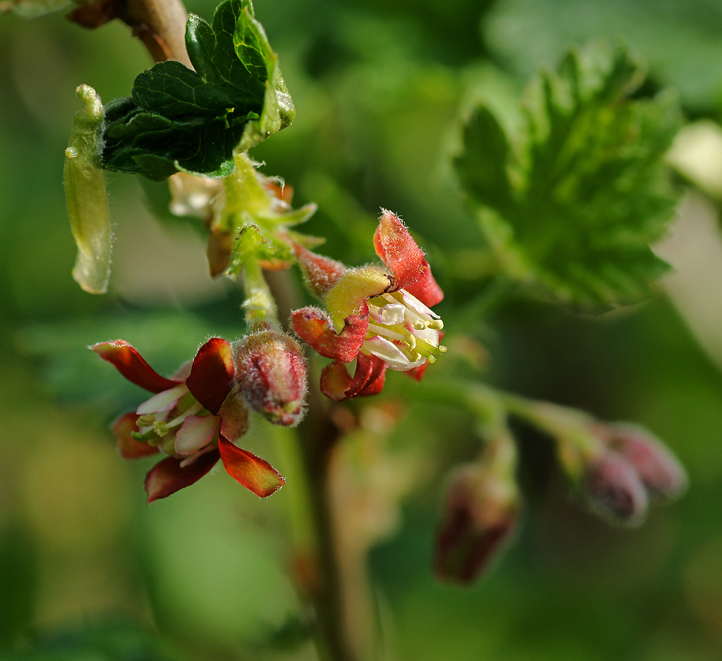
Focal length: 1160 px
Relative to the camera, the blurred stem at pixel (510,405) sits at a depth of 9.3 centimeters.
Along the camera's viewing axis, the green leaf at pixel (576,181) is 8.8 centimeters out.
From the lens, the cluster of flowers at pixel (278,367) is about 5.9 centimeters away.
The depth at the point at (329,468) is 9.1 centimeters.
